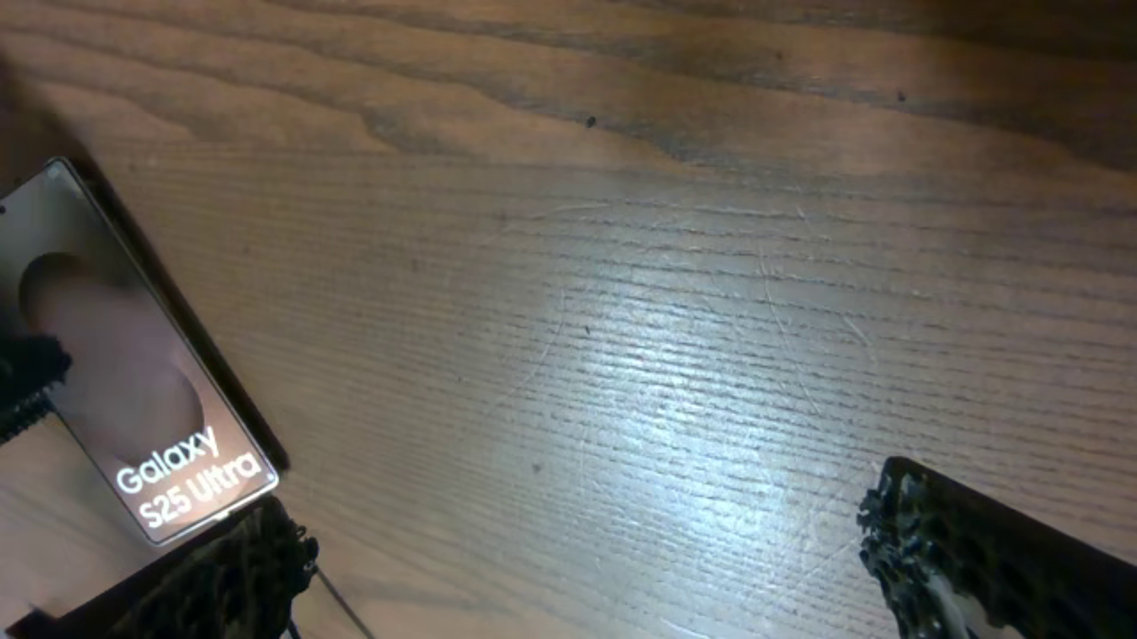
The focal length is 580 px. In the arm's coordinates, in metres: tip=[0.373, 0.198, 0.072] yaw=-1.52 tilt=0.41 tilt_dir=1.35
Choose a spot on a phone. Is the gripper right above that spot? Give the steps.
Phone: pixel (160, 416)
Going straight down, the gripper lands at: (673, 356)
Error right in the image ≈ -0.224 m
Error up in the image ≈ -0.061 m
Image right, in the arm's axes = (cos(yaw), sin(yaw)) = (cos(-1.52), sin(-1.52)) = (0.051, -0.999)
Image up, in the arm's axes = (-sin(yaw), cos(yaw)) = (0.999, 0.051)
Move = error right × image right + error up × image up = -0.224 × (0.051, -0.999) + (-0.061) × (0.999, 0.051) = (-0.072, 0.221) m
New position = tip + move = (0.373, 0.198) + (-0.072, 0.221) = (0.301, 0.419) m
Length of the move = √((-0.072)² + 0.221²) = 0.232 m
Lined up (within 0.02 m)? 0.232 ≥ 0.02, so no
